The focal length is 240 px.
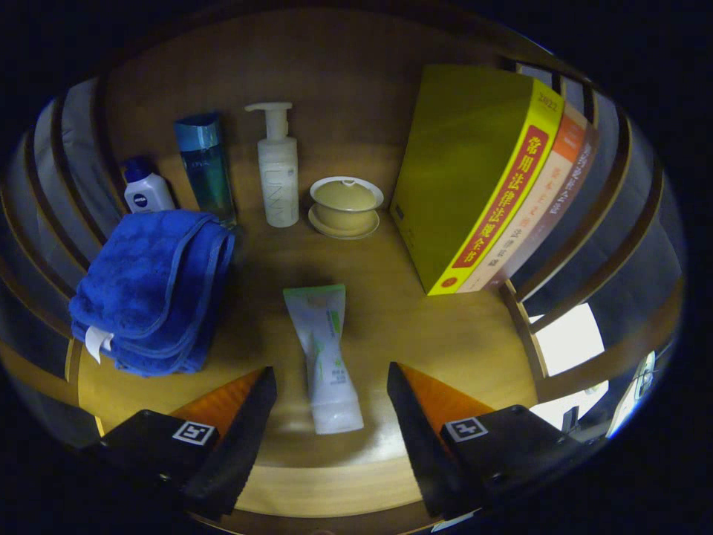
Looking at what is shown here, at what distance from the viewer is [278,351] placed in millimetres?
191

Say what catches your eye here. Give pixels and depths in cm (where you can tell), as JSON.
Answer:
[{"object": "tall blue bottle", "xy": [205, 167]}, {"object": "blue cap", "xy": [137, 169]}, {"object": "wooden countertop", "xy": [430, 327], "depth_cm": 22.4}, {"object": "white pump bottle", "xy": [278, 174]}, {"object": "folded blue towel", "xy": [155, 290]}, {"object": "saucer", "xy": [345, 234], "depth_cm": 28.0}]

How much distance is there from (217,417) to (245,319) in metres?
0.144

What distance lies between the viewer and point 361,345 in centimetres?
20.5

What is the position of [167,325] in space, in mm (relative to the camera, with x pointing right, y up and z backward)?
(-140, -48, -137)

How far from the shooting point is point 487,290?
10.37 inches

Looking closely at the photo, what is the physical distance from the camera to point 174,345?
13.3 cm

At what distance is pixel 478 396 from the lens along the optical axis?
0.583 ft

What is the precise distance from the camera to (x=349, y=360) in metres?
0.194

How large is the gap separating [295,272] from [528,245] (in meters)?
0.244

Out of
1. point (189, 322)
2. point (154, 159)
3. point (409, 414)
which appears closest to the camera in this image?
point (409, 414)

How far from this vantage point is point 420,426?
0.082m

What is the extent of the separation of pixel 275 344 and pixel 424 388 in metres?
0.139

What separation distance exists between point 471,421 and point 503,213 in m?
0.161

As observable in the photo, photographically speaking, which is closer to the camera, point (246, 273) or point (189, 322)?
point (189, 322)

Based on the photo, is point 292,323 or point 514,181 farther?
point 292,323

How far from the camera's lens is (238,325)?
20.2 cm

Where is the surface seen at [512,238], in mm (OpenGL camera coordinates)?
(141, 31, -186)
